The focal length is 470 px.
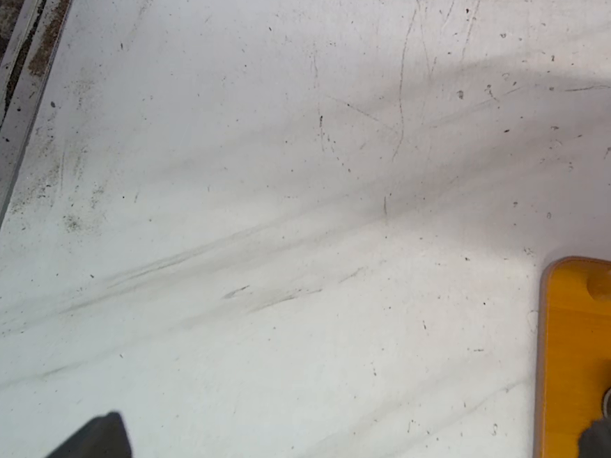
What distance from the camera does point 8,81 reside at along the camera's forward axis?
388 mm

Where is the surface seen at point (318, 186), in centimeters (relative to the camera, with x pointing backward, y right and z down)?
(-31.0, 1.0, -2.7)

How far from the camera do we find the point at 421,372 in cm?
27.9

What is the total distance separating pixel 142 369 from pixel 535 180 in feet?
0.879

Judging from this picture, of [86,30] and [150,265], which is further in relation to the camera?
[86,30]

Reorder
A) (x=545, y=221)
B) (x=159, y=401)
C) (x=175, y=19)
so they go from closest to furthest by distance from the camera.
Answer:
1. (x=545, y=221)
2. (x=159, y=401)
3. (x=175, y=19)

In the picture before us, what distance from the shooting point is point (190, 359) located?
0.304m

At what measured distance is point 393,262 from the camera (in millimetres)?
292

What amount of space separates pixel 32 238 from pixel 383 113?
0.808 ft

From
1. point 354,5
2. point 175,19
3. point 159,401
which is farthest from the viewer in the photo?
point 175,19

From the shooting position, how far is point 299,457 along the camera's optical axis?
28.2 cm

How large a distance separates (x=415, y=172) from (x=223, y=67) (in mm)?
155

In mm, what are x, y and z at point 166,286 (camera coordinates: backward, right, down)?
(-315, -85, 32)

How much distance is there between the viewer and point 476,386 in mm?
272

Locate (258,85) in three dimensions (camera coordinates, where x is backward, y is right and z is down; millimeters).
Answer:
(-331, -32, -97)

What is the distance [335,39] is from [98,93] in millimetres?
174

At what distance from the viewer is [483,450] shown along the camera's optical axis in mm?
266

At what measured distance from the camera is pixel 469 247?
286 mm

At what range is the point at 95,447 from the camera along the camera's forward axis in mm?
94

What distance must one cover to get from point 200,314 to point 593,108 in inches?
11.21

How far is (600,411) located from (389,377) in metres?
0.116

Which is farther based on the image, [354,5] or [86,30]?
[86,30]
